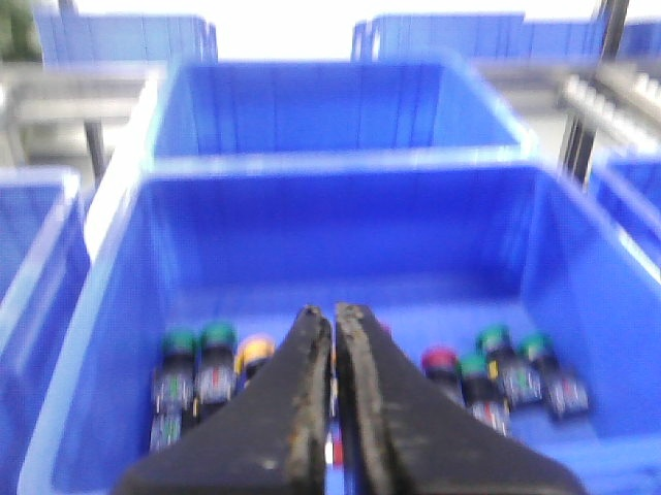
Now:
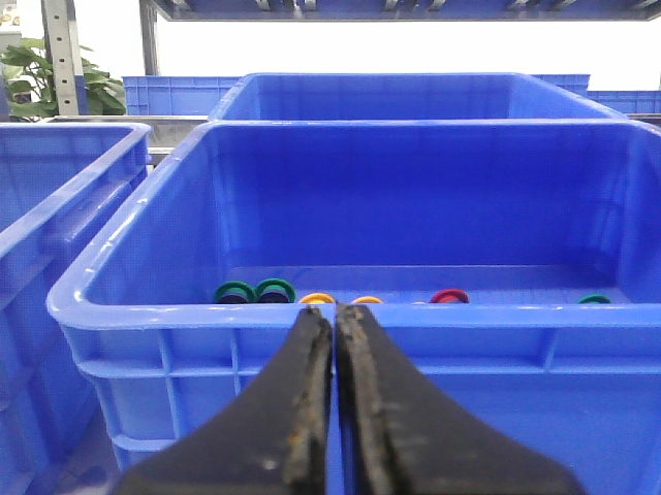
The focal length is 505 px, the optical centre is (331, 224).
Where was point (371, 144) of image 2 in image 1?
[303, 188]
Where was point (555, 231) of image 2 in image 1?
[470, 250]
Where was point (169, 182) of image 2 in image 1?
[110, 282]
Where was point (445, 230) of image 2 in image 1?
[374, 254]
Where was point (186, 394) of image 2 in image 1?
out of view
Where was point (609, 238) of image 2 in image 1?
[515, 257]
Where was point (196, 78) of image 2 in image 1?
[117, 19]
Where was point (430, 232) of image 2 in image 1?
[360, 256]
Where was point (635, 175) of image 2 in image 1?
[538, 212]
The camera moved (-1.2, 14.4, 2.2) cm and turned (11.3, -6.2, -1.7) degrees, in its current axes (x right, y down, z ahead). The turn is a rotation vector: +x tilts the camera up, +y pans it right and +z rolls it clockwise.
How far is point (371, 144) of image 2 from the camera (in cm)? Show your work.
In image 1: (303, 188)
Lens distortion: small
Without the rotation = (303, 188) rotated by (-11.3, 6.2, 1.7) degrees = (357, 288)
Shift in y = 288 - 144 = 144 px
Pixels from centre = 288 - 224 = 64 px
Depth = (focal length * move down - pixels from centre * move ahead) / shift = (505 * 14.4 - 64 * 2.2) / 144 = (7272 - 140.8) / 144 = 7131.2 / 144 = 49.5 cm
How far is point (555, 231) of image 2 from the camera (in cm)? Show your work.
In image 1: (470, 250)
Lens distortion: small
Without the rotation = (470, 250) rotated by (-11.3, 6.2, 1.7) degrees = (534, 361)
Shift in y = 361 - 231 = 130 px
Pixels from centre = 361 - 224 = 137 px
Depth = (focal length * move down - pixels from centre * move ahead) / shift = (505 * 14.4 - 137 * 2.2) / 130 = (7272 - 301.4) / 130 = 6970.6 / 130 = 53.6 cm
